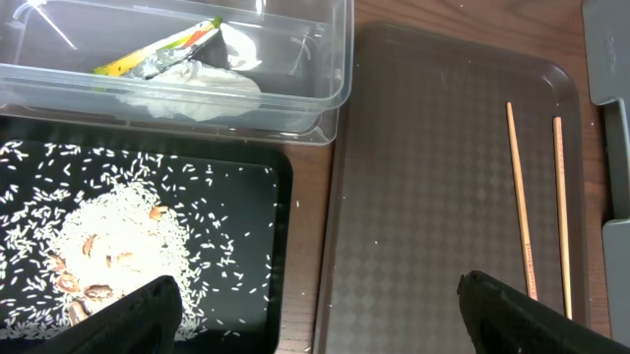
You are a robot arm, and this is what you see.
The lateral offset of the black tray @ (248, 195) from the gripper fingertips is 0.067 meters left.
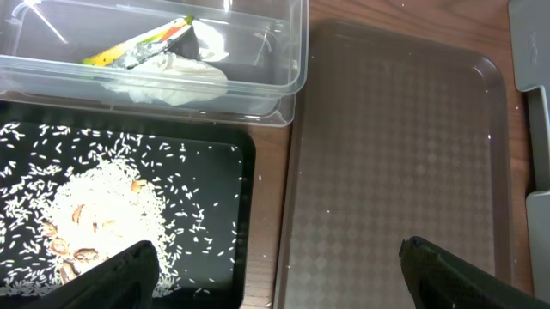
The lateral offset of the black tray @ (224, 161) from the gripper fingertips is 0.059 meters left.
